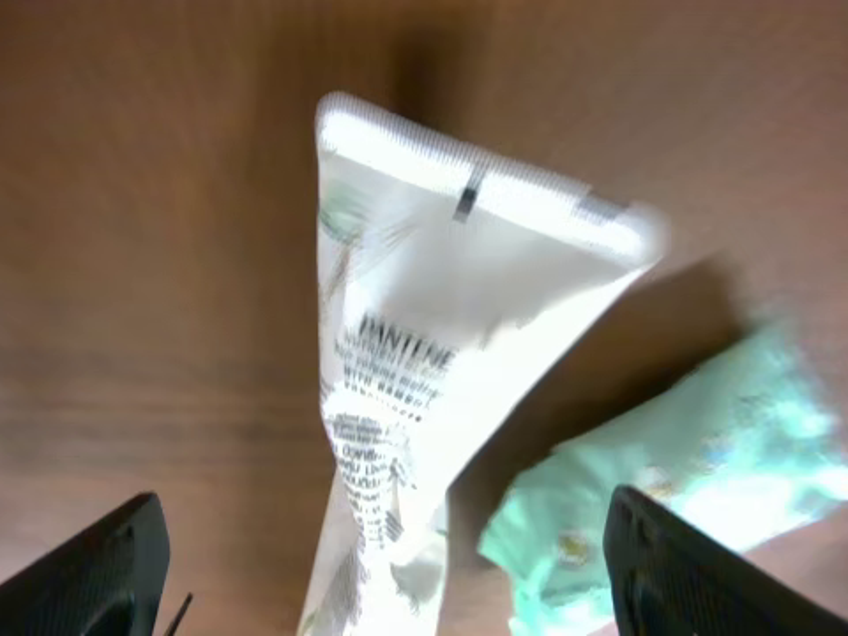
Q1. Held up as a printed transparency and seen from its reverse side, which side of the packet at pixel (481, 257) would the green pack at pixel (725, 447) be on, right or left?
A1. left

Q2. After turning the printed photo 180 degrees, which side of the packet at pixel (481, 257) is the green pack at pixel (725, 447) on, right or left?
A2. left

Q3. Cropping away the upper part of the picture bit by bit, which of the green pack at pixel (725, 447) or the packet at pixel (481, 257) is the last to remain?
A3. the green pack

